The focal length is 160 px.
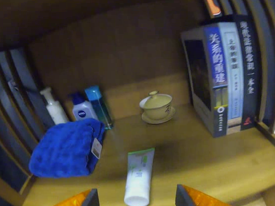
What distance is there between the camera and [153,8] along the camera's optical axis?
16.54 inches

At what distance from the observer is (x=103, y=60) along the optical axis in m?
0.486

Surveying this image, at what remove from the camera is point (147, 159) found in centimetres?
30.5

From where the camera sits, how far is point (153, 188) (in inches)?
9.65

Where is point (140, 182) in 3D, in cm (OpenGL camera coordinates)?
(0.5, -14.5, -23.3)

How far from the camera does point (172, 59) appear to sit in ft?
1.592

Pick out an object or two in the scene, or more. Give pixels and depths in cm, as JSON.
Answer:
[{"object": "wooden countertop", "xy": [212, 159], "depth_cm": 27.4}, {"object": "saucer", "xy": [158, 121], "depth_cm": 44.5}]

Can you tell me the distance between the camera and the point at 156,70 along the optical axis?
500 millimetres

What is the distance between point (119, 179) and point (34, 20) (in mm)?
459

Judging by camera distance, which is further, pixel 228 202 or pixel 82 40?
pixel 82 40

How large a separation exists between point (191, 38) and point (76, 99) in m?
0.368

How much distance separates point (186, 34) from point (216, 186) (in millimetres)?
377

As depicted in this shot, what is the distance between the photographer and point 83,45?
46.6 centimetres

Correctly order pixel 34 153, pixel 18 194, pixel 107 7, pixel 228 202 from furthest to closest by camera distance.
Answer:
pixel 107 7, pixel 34 153, pixel 18 194, pixel 228 202

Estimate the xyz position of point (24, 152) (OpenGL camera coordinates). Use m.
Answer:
(-0.290, -0.132, -0.327)

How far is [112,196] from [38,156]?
0.723ft

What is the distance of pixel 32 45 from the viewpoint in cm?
45.1

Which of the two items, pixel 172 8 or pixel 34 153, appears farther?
pixel 172 8
